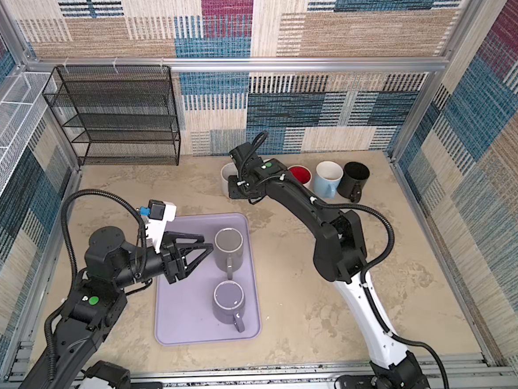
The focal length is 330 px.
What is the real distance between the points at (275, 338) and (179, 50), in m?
0.817
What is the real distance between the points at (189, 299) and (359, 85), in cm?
83.1
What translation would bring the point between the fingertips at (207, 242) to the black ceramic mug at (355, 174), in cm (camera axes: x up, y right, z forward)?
15.6, 44.6, 37.1
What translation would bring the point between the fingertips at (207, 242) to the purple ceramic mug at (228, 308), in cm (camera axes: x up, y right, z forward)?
-17.5, 4.5, 12.0
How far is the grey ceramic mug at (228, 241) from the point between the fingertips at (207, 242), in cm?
21.4
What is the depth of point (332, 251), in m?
0.637
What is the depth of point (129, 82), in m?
1.034
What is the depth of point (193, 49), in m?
0.951
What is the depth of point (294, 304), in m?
0.892
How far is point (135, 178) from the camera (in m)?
1.181
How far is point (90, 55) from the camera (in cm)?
95.4
